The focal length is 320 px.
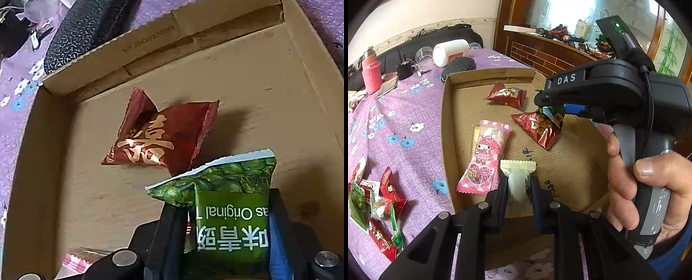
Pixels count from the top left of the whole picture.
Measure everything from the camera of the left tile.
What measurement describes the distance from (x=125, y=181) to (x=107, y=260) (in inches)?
4.90

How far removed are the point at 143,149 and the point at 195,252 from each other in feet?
0.267

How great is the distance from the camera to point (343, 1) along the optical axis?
7.00 inches

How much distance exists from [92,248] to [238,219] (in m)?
0.125

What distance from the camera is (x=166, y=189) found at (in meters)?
0.110

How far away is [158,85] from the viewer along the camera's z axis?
0.772 ft

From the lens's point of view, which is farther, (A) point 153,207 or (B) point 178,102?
(B) point 178,102

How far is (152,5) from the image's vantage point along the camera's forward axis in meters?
0.299

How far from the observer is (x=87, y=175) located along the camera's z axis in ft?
0.743

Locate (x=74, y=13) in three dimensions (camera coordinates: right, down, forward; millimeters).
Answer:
(-106, -129, 307)

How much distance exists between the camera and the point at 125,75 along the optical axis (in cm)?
25.3

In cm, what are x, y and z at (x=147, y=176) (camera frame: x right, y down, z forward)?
(-1.5, 2.3, 19.8)

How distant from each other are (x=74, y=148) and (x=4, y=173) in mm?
101

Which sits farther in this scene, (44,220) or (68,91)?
(68,91)

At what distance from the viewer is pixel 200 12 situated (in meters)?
0.207

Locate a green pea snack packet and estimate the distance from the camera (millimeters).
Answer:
(231, 223), 98 millimeters

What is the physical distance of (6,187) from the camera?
277 mm

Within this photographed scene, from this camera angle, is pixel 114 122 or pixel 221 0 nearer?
pixel 221 0
